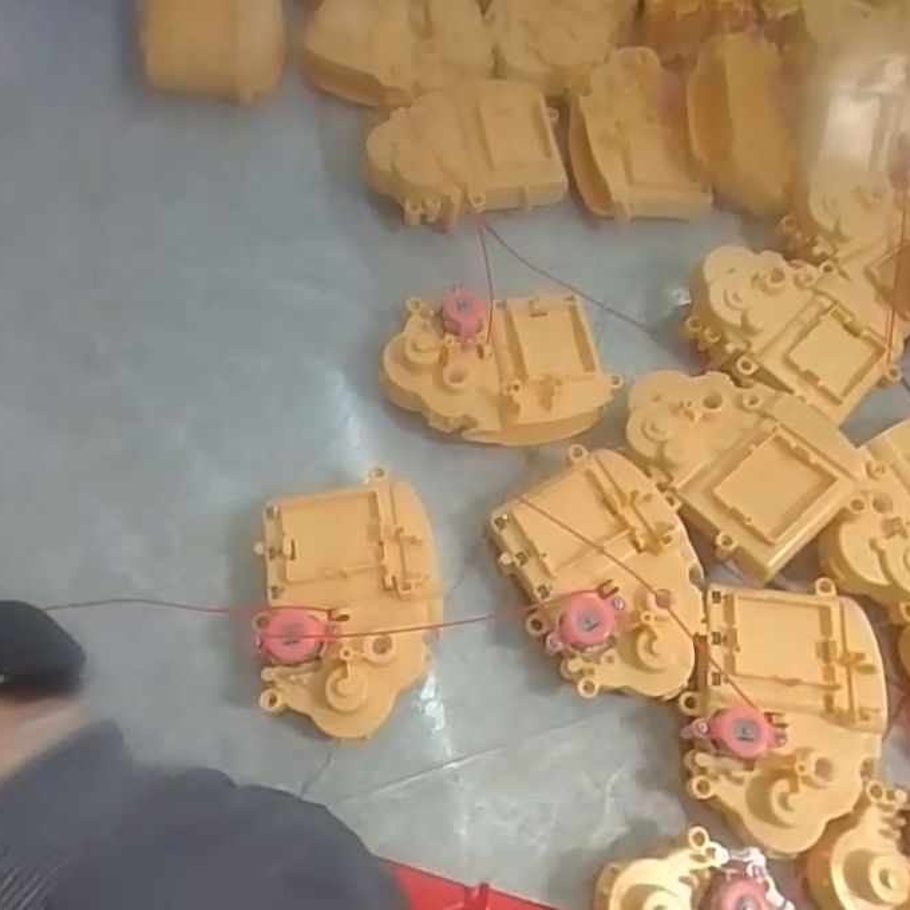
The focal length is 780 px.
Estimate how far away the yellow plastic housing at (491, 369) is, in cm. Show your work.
Endpoints: (382, 382), (620, 378)
Actual size ≈ 11.0 cm
Size in the image = √((620 - 382)² + (382 - 378)²) = 238 px
Distance from the camera = focal length × actual size / size in the image = 780 × 11.0 / 238 = 36.1 cm
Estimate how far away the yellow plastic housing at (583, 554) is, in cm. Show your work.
Endpoints: (583, 446), (583, 697)
Actual size ≈ 10.6 cm
Size in the image = 697 - 446 = 251 px
Distance from the camera = focal length × actual size / size in the image = 780 × 10.6 / 251 = 32.9 cm
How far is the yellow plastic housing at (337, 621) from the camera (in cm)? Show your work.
Endpoints: (370, 472), (368, 736)
Actual size ≈ 10.6 cm
Size in the image = √((370 - 368)² + (736 - 472)²) = 264 px
Distance from the camera = focal length × actual size / size in the image = 780 × 10.6 / 264 = 31.3 cm
